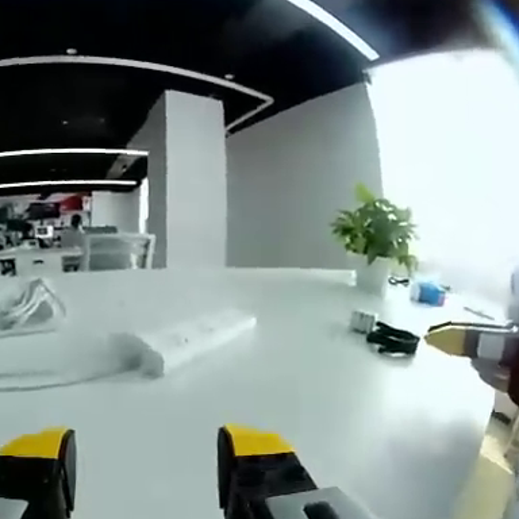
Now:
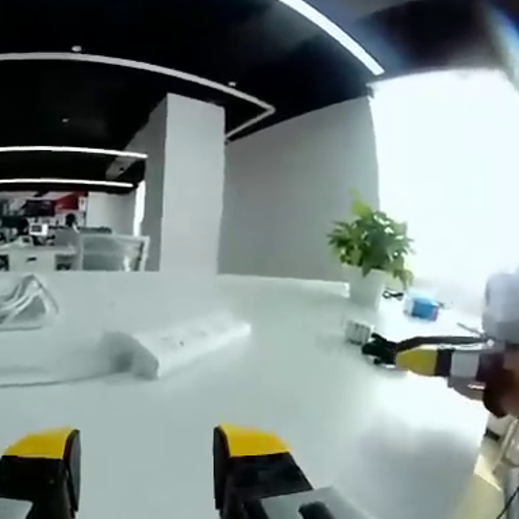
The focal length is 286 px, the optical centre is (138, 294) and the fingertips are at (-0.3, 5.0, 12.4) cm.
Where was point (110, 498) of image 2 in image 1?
[116, 492]
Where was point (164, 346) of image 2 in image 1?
[169, 344]
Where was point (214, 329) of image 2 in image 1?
[220, 324]
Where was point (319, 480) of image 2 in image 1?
[324, 480]
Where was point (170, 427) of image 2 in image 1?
[176, 423]
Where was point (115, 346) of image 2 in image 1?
[122, 346]
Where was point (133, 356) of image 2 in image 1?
[141, 354]
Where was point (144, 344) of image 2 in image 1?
[149, 343]
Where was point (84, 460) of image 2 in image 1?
[83, 459]
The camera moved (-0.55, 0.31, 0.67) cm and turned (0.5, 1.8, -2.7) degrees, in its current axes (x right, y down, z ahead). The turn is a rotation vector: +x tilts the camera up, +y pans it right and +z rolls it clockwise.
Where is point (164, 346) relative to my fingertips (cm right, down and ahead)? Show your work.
Same point in image 1: (169, 344)
Lens distortion: small
Without the rotation = (169, 344) rotated by (-0.5, -1.8, 2.7) degrees = (158, 348)
Shift in x = 158 - 164 = -6 px, too small to triangulate
Depth ~ 29.7 cm
Right of the camera = (x - centre x) * depth / focal length = (164 - 138) * 29.7 / 286 = 2.7 cm
Down from the camera = (y - centre y) * depth / focal length = (346 - 294) * 29.7 / 286 = 5.4 cm
Offset = (right, down, depth) - fingertips = (2.7, 5.4, 29.7) - (-0.3, 5.0, 12.4) = (3.0, 0.4, 17.3) cm
Between the fingers? no
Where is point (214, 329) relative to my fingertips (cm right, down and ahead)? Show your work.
Same point in image 1: (220, 324)
Lens distortion: small
Without the rotation = (220, 324) rotated by (-0.5, -1.8, 2.7) degrees = (209, 330)
Shift in x = 209 - 214 = -5 px, too small to triangulate
Depth ~ 36.1 cm
Right of the camera ~ 9.8 cm
Down from the camera ~ 4.5 cm
Offset = (right, down, depth) - fingertips = (9.8, 4.5, 36.1) - (-0.3, 5.0, 12.4) = (10.1, -0.5, 23.7) cm
Between the fingers? no
